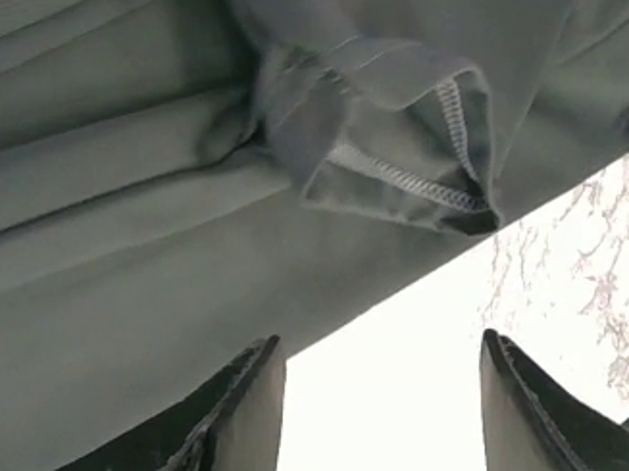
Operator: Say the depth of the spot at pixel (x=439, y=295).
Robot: 12.1 in.
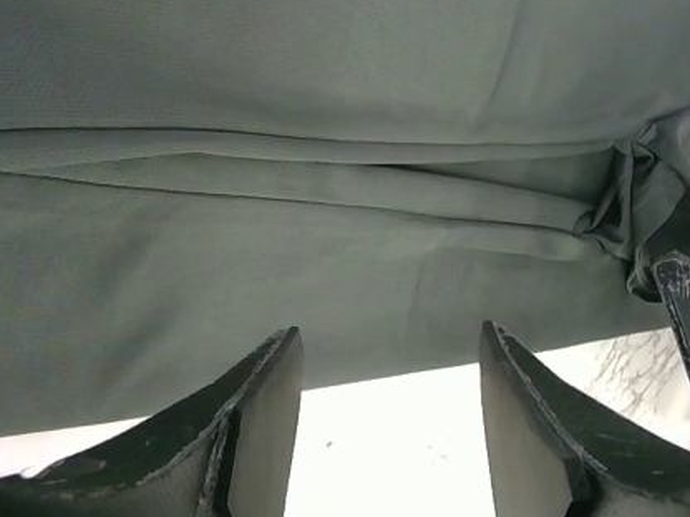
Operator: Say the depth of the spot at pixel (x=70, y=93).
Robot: 7.5 in.
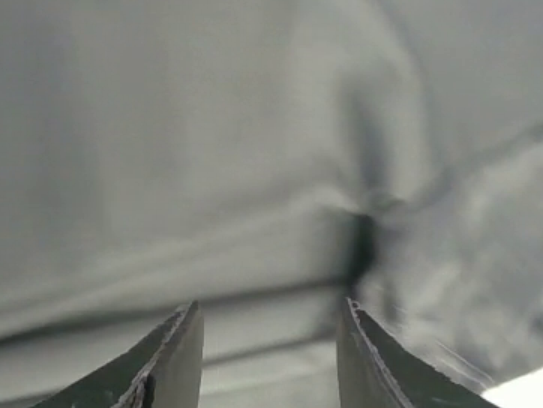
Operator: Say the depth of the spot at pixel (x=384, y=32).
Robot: 8.0 in.
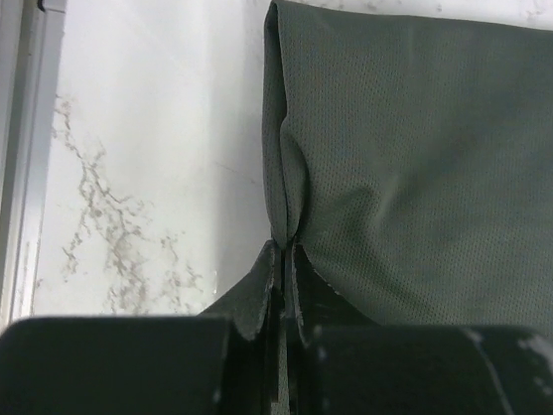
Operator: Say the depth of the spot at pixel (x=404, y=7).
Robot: 6.0 in.
